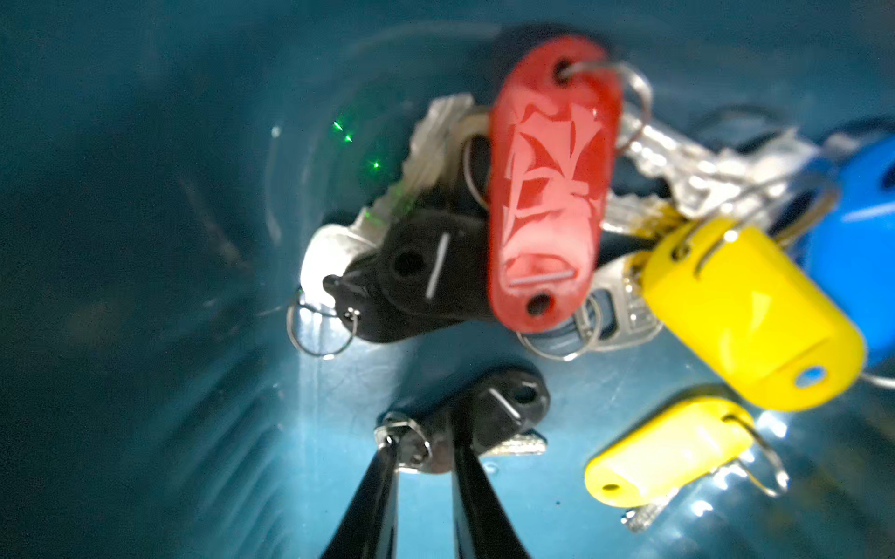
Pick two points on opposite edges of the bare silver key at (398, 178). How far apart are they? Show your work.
Physical size ≈ 5.6 cm
Endpoints: (304, 293), (469, 94)
Size in pixels = √((469 - 304)² + (293 - 94)²) = 259 px
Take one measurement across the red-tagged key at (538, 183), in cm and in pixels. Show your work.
Physical size ≈ 2.0 cm
Endpoints: (490, 177), (607, 192)
Size in pixels = √((607 - 490)² + (192 - 177)²) = 118 px
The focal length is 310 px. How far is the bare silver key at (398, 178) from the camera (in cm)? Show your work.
Distance from the camera = focal length · physical size / size in pixels = 310 · 5.6 / 259 = 6.7 cm
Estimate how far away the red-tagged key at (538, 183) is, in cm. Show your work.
Distance from the camera = focal length · physical size / size in pixels = 310 · 2.0 / 118 = 5.3 cm
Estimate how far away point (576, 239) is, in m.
0.054
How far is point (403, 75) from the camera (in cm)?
5.9
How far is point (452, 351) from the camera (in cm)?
8.4
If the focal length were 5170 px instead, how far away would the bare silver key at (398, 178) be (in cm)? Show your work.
Distance from the camera = focal length · physical size / size in pixels = 5170 · 5.6 / 259 = 111.8 cm
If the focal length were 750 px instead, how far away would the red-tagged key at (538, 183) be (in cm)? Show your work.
Distance from the camera = focal length · physical size / size in pixels = 750 · 2.0 / 118 = 12.7 cm
